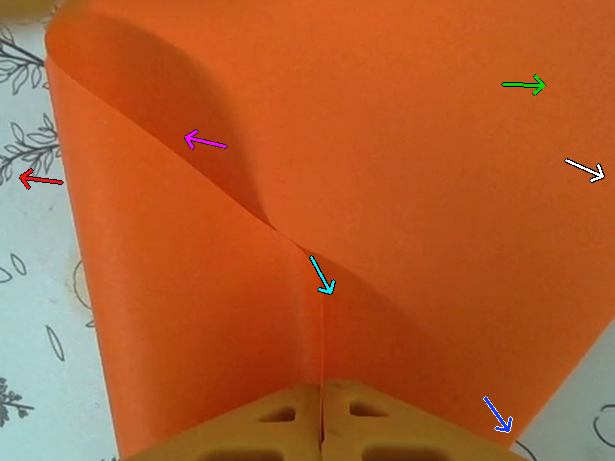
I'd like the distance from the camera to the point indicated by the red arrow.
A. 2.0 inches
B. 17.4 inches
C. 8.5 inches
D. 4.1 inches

D

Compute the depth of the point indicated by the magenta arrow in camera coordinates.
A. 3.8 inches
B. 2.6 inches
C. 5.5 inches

A

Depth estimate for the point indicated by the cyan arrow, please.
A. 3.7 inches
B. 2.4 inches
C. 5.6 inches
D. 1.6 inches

A

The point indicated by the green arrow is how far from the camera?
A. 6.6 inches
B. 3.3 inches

B

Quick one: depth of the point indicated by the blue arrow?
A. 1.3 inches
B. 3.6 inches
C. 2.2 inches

B

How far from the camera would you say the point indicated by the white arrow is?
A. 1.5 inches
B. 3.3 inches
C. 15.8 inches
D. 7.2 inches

B

